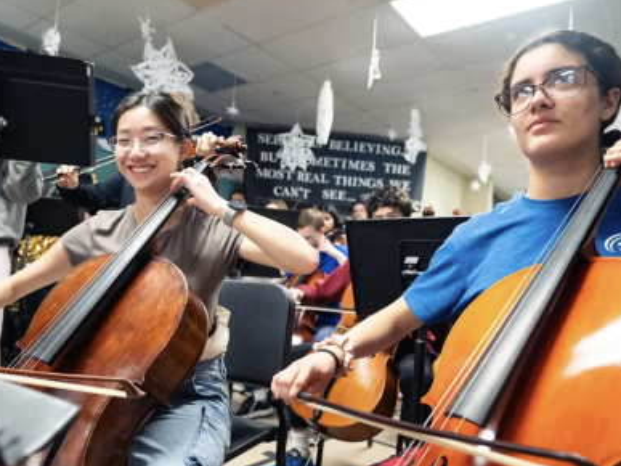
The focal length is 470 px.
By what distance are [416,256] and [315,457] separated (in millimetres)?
1149

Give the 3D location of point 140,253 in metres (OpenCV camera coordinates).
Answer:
(-0.40, 0.05, 1.10)

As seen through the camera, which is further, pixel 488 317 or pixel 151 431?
pixel 151 431

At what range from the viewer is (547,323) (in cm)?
65

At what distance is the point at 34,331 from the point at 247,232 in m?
0.56

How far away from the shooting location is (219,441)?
107 centimetres

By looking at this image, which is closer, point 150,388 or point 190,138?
point 150,388

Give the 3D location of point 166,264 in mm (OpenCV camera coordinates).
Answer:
(-341, 75, 1094)

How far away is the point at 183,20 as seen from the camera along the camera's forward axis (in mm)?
3974

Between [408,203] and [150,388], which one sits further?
[408,203]

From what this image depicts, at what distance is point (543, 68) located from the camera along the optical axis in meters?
0.92

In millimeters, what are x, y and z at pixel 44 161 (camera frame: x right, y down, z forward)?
(-985, -261, 1723)

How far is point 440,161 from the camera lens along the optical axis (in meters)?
7.91

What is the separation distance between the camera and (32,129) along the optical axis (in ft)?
5.48

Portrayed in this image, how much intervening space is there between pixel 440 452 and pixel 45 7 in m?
4.47

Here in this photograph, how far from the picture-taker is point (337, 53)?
14.4 ft

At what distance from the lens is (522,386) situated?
0.62 meters

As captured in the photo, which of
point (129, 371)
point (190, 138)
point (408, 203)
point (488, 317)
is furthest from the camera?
point (408, 203)

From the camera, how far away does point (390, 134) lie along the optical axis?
6.32m

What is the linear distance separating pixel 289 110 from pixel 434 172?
306 centimetres

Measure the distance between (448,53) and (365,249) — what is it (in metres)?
3.13

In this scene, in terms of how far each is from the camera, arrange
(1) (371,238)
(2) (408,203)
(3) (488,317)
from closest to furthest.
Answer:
(3) (488,317) < (1) (371,238) < (2) (408,203)

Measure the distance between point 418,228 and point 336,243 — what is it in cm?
241
